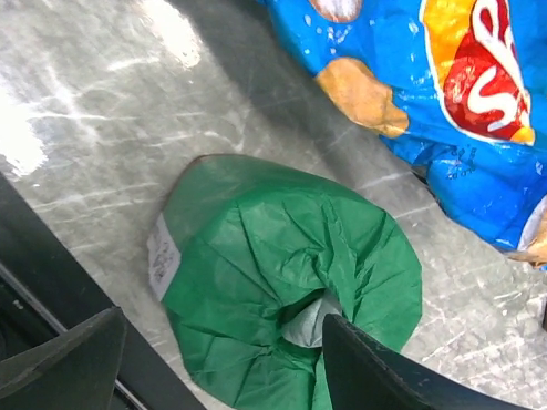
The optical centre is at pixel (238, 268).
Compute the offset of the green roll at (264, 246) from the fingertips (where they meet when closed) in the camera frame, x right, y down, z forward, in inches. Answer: [0.6, -1.0, 0.3]
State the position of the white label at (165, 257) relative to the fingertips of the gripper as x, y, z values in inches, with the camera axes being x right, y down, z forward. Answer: [-0.9, -0.9, 1.1]
